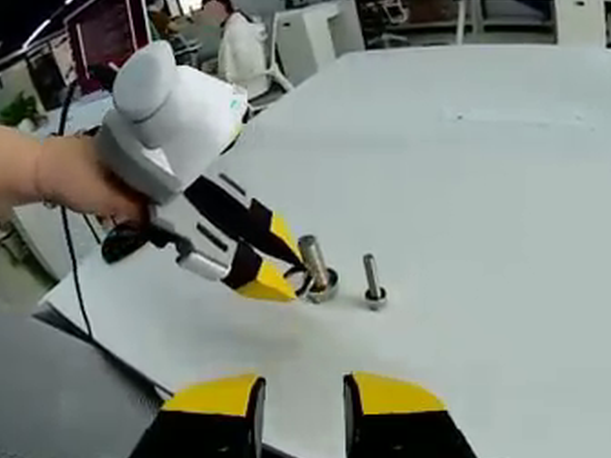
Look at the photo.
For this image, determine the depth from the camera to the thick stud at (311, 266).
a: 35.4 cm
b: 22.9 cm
a
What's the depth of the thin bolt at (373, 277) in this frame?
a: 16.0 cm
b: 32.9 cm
b
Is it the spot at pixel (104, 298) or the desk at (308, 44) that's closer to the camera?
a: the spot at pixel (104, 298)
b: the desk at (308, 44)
a
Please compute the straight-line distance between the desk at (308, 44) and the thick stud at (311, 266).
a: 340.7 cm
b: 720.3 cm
a
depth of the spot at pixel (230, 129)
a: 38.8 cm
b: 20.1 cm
b
